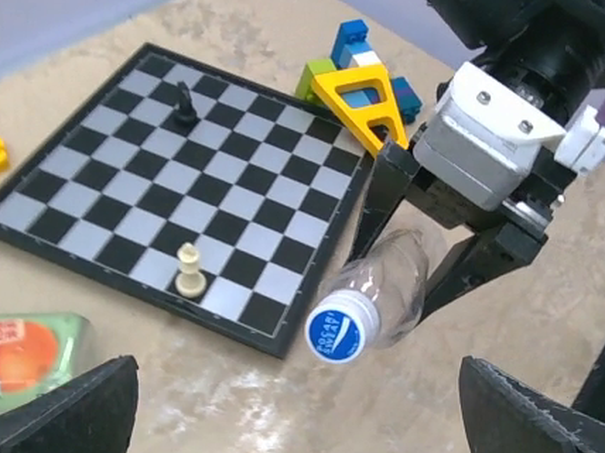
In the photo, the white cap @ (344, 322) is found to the right of the gripper.
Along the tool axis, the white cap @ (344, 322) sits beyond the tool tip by 0.07 meters.
